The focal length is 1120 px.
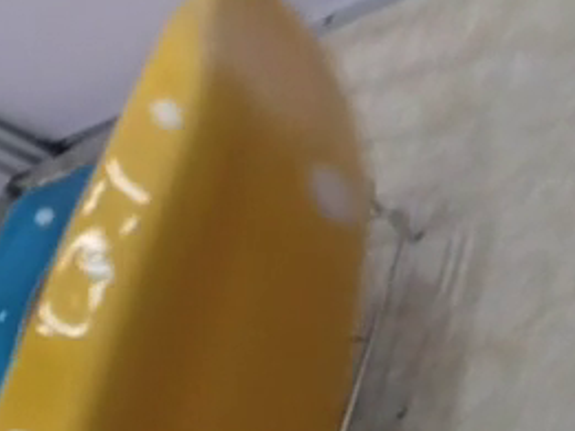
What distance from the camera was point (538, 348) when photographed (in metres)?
0.453

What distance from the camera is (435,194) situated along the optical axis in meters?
0.549

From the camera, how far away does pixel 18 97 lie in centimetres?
95.7

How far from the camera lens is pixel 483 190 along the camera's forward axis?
52.2cm

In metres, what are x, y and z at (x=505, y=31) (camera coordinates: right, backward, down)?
(0.109, -0.560, -0.092)

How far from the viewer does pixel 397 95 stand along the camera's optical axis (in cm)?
61.1

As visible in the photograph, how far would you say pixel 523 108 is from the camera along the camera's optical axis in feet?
1.720

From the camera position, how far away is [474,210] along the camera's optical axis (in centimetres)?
52.0

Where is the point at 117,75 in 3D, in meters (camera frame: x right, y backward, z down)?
(-0.134, -0.887, -0.112)

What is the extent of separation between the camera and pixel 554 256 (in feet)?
1.537

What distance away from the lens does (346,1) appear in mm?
712
